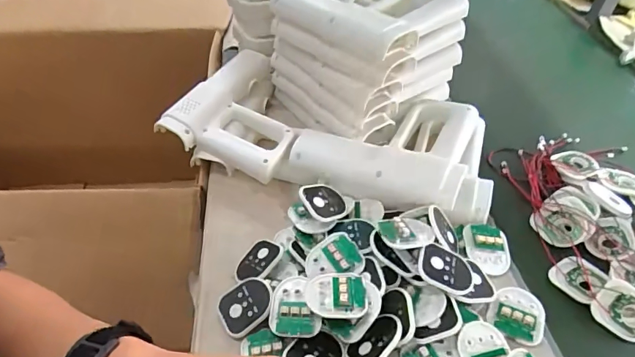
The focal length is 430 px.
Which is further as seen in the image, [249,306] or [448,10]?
[448,10]

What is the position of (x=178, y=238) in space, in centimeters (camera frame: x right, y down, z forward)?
(-18.6, 8.1, 57.6)

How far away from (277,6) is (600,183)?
1.569 feet

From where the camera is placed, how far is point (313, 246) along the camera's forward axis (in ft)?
1.522

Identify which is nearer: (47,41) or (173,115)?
(173,115)

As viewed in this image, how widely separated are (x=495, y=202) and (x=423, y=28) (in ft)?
0.842

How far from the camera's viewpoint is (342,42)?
52.3 centimetres

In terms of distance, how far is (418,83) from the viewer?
595mm

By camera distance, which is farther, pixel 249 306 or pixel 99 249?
pixel 99 249

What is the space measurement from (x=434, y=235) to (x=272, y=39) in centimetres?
38.0

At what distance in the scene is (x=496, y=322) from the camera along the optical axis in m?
0.427

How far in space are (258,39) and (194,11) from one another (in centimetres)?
34.9

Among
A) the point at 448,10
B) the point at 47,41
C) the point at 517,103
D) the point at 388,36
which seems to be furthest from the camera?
the point at 47,41

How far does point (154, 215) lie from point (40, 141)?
715 millimetres

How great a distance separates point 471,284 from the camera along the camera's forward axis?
1.415ft

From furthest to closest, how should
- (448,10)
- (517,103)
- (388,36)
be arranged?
(517,103) → (448,10) → (388,36)

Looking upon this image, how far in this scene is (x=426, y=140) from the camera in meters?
0.644

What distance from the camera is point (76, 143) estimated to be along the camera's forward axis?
1.096m

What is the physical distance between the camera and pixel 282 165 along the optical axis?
0.563m

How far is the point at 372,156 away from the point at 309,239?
0.127 meters

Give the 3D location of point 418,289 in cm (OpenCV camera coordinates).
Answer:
(10.0, 11.1, 43.9)

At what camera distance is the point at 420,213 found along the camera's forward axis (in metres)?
0.483

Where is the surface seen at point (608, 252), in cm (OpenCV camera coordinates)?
(32.1, 8.1, 49.4)
